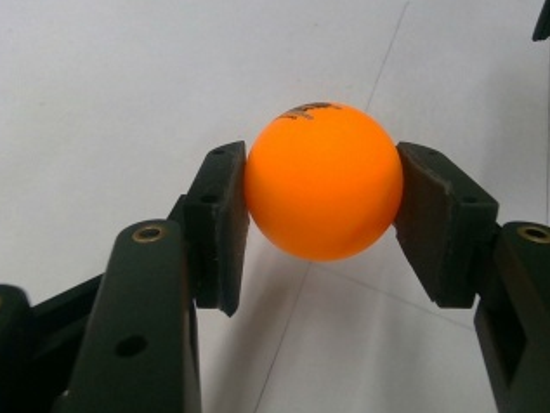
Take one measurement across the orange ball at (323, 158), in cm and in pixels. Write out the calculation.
Physical span ≈ 3.5 cm
Edge pixels: (323, 103), (323, 259)
Span in the image = 259 - 103 = 156 px
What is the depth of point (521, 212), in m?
0.170
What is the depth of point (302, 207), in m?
0.076
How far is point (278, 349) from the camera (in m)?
0.127
